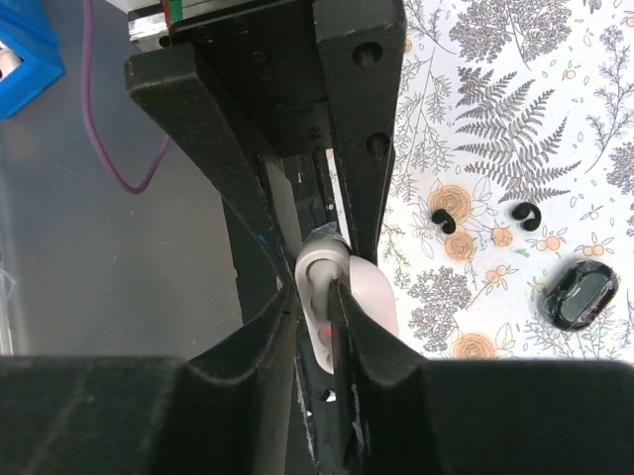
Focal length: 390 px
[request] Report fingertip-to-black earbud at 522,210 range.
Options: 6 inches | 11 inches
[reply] 11 inches
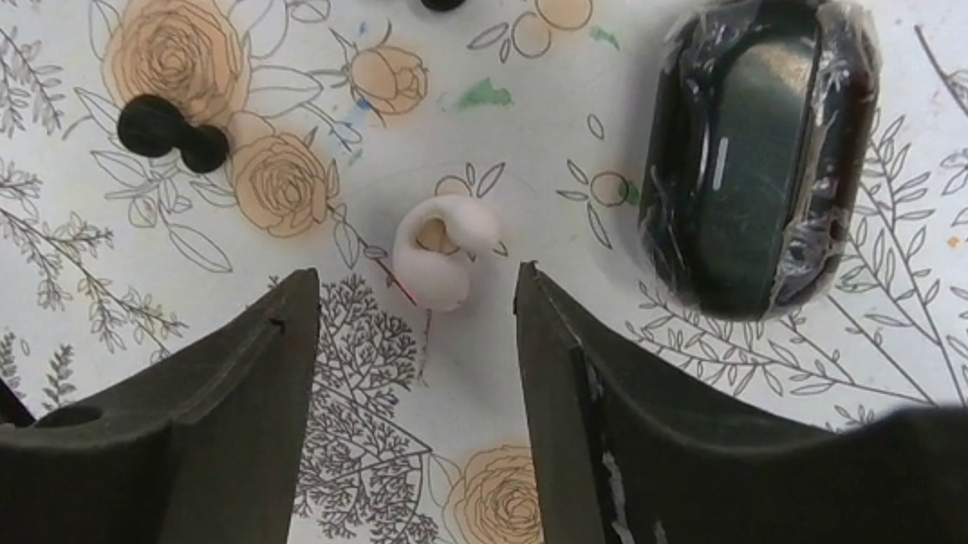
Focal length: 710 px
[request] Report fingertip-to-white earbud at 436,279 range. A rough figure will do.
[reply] 1 inch
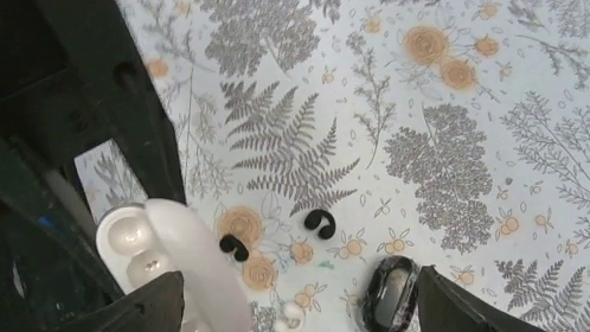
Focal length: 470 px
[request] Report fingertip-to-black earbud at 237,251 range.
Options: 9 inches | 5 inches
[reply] 9 inches
